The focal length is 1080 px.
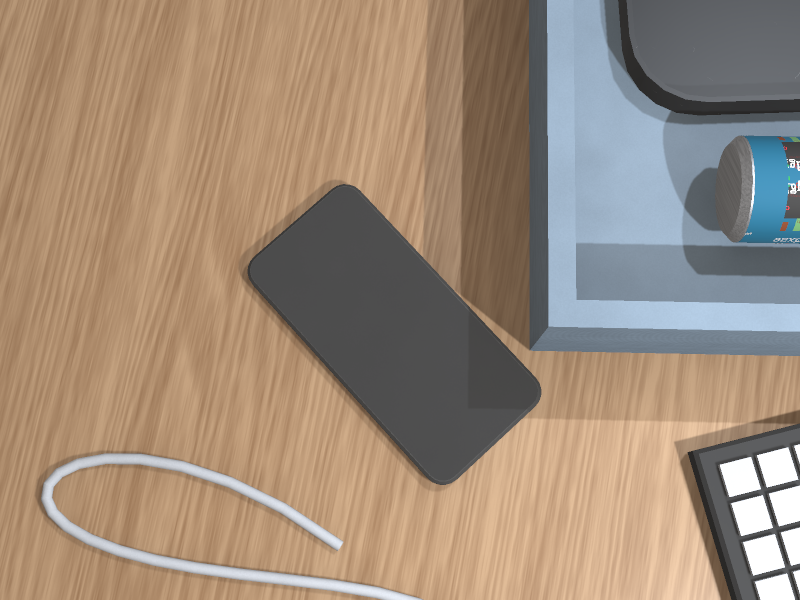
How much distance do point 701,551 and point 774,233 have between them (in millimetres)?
161

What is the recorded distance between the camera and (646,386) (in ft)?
1.809

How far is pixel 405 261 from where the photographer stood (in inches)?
21.88

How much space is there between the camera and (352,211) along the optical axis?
561 mm

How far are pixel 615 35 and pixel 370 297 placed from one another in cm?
19.6

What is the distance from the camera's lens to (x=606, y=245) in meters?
0.562

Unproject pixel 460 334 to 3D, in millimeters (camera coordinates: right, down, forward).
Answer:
(31, 18, 549)

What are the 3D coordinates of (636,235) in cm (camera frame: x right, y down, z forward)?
(12.3, -3.4, 56.3)

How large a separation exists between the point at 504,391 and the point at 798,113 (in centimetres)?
21.8

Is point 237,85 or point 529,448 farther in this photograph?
point 237,85

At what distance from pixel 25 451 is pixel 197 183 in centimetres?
16.3

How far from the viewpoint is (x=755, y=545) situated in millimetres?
520

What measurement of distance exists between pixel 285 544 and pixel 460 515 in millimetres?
88

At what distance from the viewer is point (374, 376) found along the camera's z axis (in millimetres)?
545

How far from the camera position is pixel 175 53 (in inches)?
23.10

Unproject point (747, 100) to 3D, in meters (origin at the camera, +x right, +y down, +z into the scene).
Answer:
(0.179, -0.103, 0.557)

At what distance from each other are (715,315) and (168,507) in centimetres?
28.0

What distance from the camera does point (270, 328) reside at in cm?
55.8

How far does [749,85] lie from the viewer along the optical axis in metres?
0.575

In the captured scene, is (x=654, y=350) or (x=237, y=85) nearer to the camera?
(x=654, y=350)
